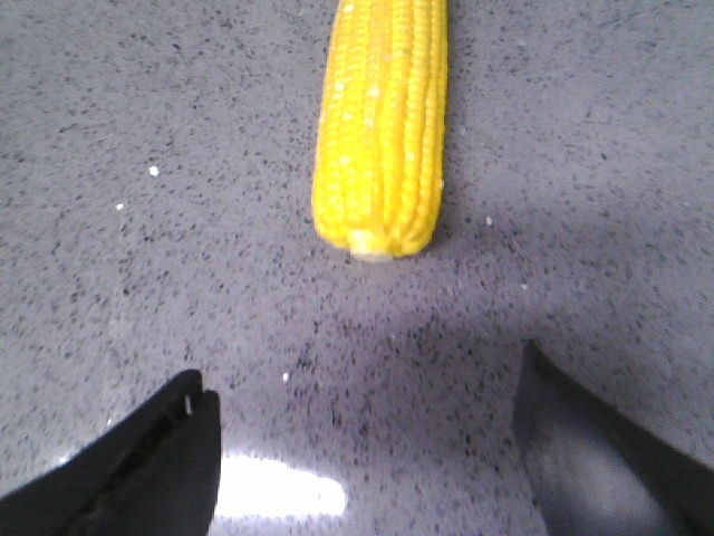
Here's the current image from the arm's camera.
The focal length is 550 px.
How far should I advance the hand so its fingertips are level with the corn located at (380,140)?
=> 4.2in.
Based on the wrist camera, what up or down move of the end effector aligns it with the corn located at (380,140)?
=> 1.5in up.
